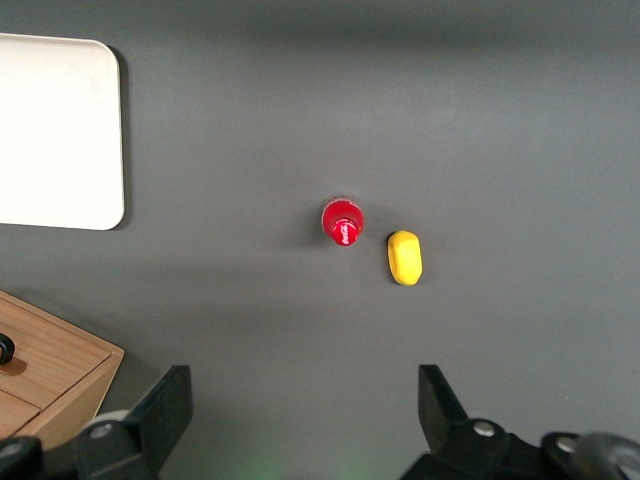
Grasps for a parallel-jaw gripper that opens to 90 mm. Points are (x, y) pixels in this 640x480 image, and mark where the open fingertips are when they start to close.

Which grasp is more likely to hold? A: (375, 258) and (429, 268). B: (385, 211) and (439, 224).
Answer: A

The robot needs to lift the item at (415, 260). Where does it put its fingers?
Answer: [[382, 258], [424, 253]]

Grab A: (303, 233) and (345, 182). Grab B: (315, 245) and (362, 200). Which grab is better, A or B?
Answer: B

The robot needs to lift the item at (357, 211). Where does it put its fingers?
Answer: [[316, 246], [367, 204]]

